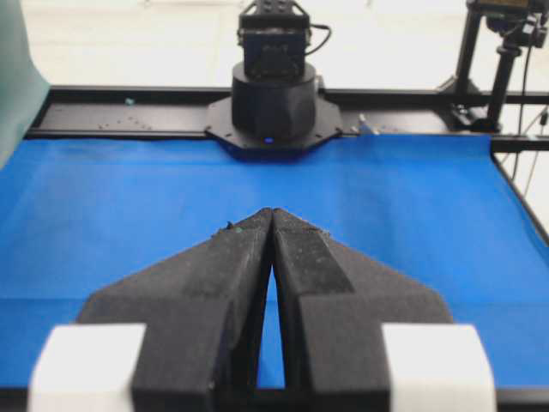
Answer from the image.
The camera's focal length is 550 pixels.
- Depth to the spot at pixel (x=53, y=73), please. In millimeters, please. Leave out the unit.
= 2749
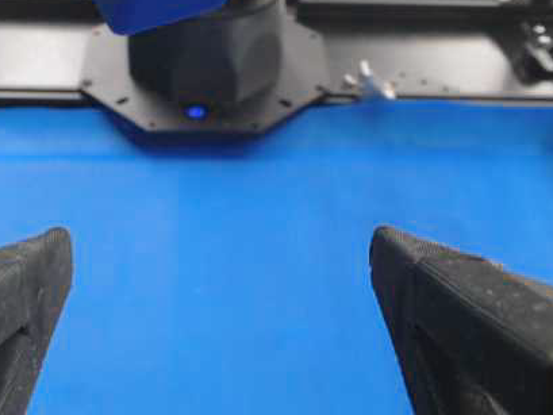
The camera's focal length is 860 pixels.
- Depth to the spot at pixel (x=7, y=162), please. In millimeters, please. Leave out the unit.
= 624
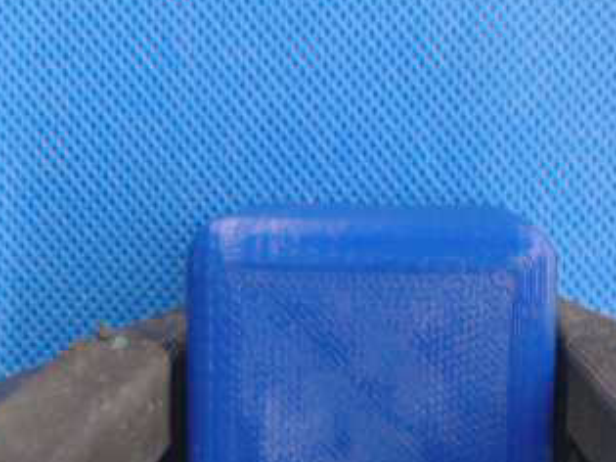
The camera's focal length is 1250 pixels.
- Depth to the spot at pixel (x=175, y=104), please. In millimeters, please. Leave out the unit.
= 172
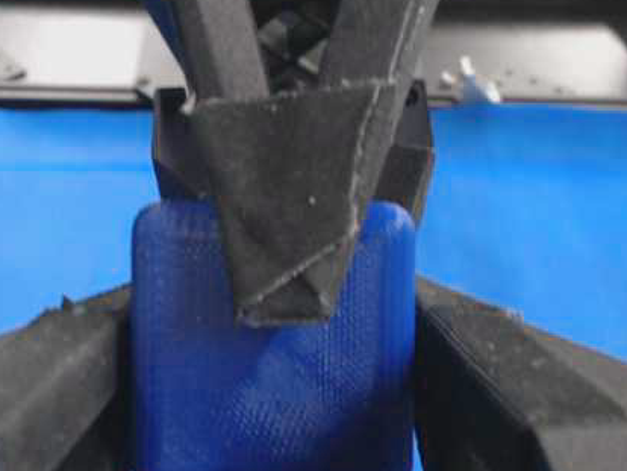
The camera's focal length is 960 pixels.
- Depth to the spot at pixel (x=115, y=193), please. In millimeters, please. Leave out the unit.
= 604
